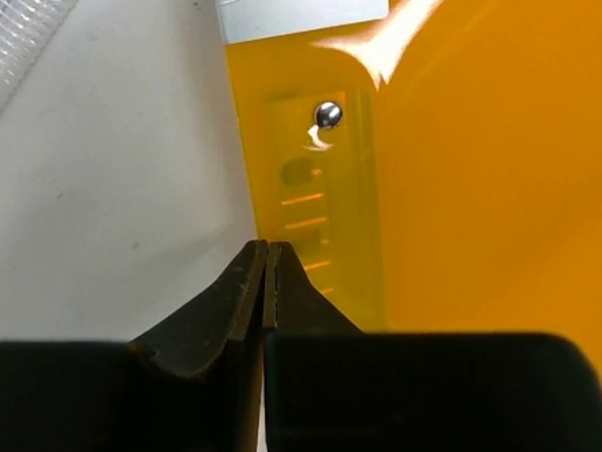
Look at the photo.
Question: Say the depth of the surface at (460, 182).
A: 16 cm
B: 23 cm
C: 11 cm
Answer: A

Question: Camera distance of the surface at (518, 7)?
A: 29 cm
B: 14 cm
Answer: B

Question: How far off is the surface at (460, 182) from the surface at (351, 58)? Roughly is fine.
Answer: 5 cm.

Question: The surface at (321, 103) is it farther from camera than the surface at (542, 161)?
A: No
B: Yes
Answer: A

